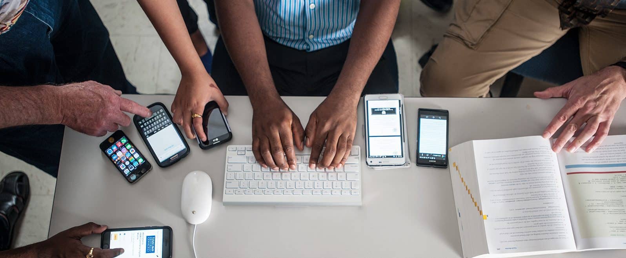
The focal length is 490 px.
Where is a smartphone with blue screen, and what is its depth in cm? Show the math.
Location: (432, 138)
Edge pixels: (432, 109), (432, 166)
Apparent size = 166 - 109 = 57 px
Physical size ≈ 12.2 cm
Distance = focal length × physical size / apparent size = 490 × 12.2 / 57 = 104.9 cm
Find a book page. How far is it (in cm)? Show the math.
Location: (522, 196)
Edge pixels: (502, 139), (542, 251)
Apparent size = √((542 - 502)² + (251 - 139)²) = 119 px
Physical size ≈ 23.3 cm
Distance = focal length × physical size / apparent size = 490 × 23.3 / 119 = 95.9 cm
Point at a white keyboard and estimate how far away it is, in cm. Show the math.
Location: (290, 181)
Edge pixels: (224, 178), (360, 184)
Apparent size = √((360 - 224)² + (184 - 178)²) = 136 px
Physical size ≈ 27.9 cm
Distance = focal length × physical size / apparent size = 490 × 27.9 / 136 = 100.5 cm
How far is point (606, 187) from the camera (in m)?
0.980
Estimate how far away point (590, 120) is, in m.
1.037
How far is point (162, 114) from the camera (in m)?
1.072
